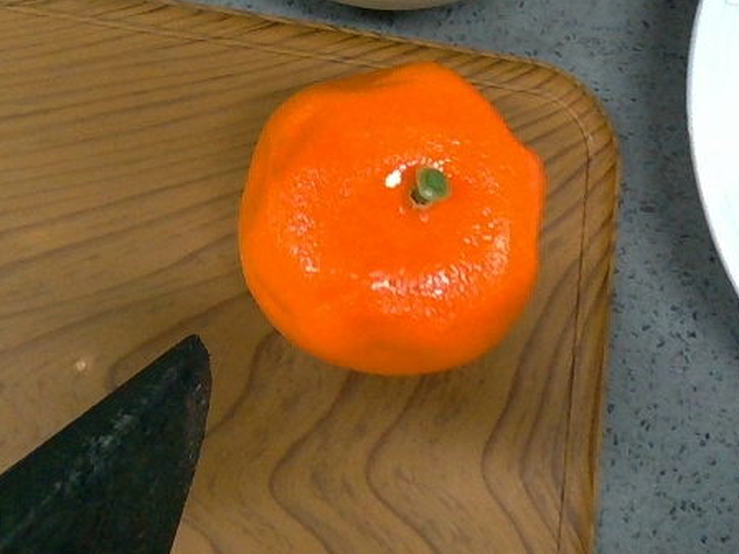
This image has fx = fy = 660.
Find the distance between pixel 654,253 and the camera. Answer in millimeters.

212 mm or so.

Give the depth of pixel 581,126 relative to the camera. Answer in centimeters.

The depth is 20.0 cm.

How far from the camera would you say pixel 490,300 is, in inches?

It's roughly 5.5 in from the lens.

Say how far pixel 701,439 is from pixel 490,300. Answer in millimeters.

I get 114 mm.

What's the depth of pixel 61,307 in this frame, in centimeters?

The camera is 18.5 cm from pixel 61,307.

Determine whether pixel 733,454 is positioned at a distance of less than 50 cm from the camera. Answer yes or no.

yes

